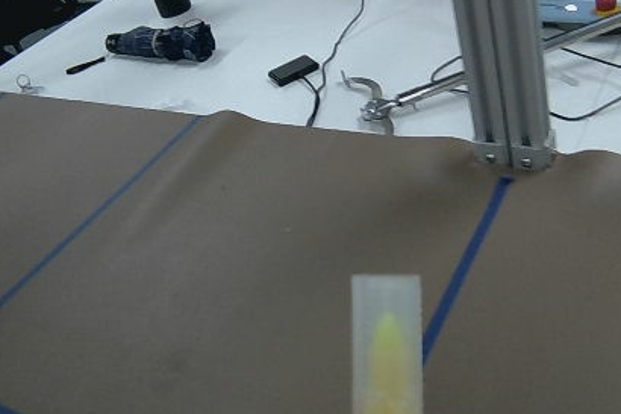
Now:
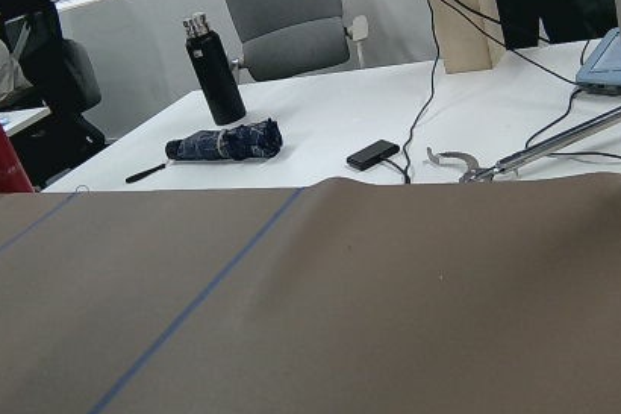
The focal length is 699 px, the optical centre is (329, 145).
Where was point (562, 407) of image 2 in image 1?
[339, 369]
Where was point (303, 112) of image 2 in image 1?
[242, 13]
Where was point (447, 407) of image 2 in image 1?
[252, 357]
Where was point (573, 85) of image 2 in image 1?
hidden
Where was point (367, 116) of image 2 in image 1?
[299, 24]
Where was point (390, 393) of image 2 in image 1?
[212, 338]
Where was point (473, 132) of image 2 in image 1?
[389, 56]
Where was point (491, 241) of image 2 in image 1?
[340, 196]
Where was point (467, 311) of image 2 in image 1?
[297, 266]
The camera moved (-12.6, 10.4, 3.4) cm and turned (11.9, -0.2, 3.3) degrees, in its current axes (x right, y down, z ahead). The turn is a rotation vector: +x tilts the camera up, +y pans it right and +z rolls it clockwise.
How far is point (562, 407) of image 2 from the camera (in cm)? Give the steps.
In image 1: (339, 369)
Lens distortion: small
Corrected for the turn = (339, 369) rotated by (-11.9, 0.2, -3.3) degrees = (361, 542)
Disparity in x = 361 - 562 = -201 px
Pixels from centre = 361 - 329 = 32 px
Depth = (focal length × move right - pixels from centre × move ahead) / disparity = (699 × (-12.6) - 32 × 3.4) / (-201) = (-8807.4 - 108.8) / (-201) = -8916.2 / (-201) = 44.4 cm
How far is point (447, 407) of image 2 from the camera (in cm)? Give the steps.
In image 1: (252, 357)
Lens distortion: small
Corrected for the turn = (252, 357) rotated by (-11.9, 0.2, -3.3) degrees = (265, 533)
Disparity in x = 265 - 447 = -182 px
Pixels from centre = 265 - 329 = -64 px
Depth = (focal length × move right - pixels from centre × move ahead) / disparity = (699 × (-12.6) - (-64) × 3.4) / (-182) = (-8807.4 - (-217.6)) / (-182) = -8589.8 / (-182) = 47.2 cm
